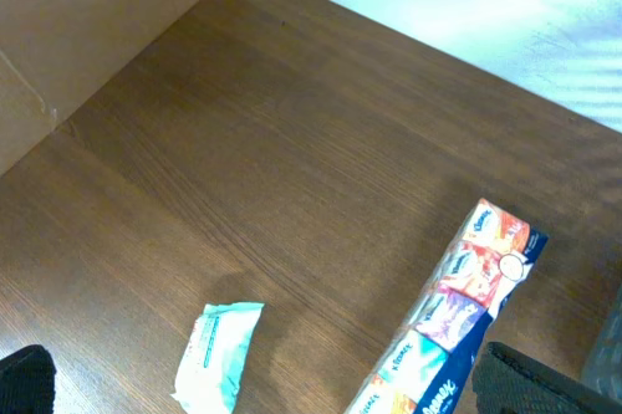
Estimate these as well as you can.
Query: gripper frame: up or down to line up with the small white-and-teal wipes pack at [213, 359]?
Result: down
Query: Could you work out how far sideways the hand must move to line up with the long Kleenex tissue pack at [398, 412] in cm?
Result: right: 10.3
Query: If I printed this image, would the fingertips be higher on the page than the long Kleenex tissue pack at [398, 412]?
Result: yes
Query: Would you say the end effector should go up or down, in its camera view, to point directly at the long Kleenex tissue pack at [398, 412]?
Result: down
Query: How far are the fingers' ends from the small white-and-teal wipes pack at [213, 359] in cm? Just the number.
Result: 31.5
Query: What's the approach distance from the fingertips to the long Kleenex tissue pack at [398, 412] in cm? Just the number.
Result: 17.0
